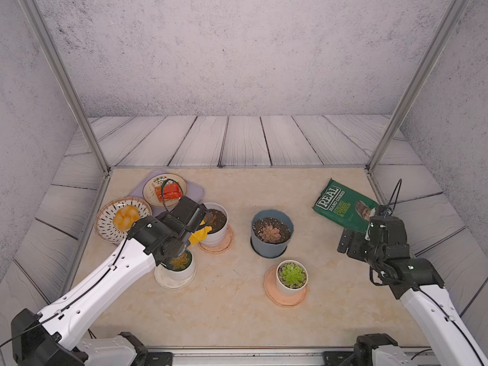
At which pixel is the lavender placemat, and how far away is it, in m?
(195, 193), 1.147 m
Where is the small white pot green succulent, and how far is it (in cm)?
(292, 275), 79.9 cm
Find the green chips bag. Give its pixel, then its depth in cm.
(351, 207), 105.4 cm
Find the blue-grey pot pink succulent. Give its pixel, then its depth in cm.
(272, 232), 89.8 cm
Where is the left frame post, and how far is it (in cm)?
(62, 67), 91.6 cm
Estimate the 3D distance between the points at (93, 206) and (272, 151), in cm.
78.4
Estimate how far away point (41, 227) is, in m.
0.85
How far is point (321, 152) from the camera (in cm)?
121.6
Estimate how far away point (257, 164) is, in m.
1.27
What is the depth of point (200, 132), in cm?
113.4
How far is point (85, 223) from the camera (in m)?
1.11
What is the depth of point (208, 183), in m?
1.18
